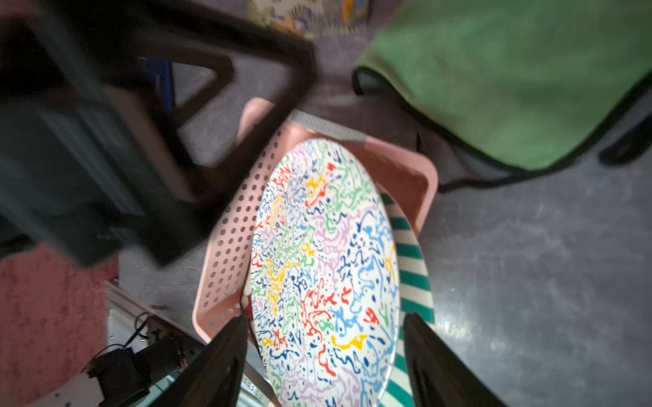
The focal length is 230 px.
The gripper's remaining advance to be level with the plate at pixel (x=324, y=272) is 10 cm.
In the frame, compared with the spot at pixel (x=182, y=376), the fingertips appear higher.
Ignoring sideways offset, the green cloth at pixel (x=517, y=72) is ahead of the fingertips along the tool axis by 16 cm.
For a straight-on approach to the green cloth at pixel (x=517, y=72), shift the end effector 16 cm right and 9 cm up.
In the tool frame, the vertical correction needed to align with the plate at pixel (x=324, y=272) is 6 cm down.
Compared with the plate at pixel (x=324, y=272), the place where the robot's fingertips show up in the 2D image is lower.
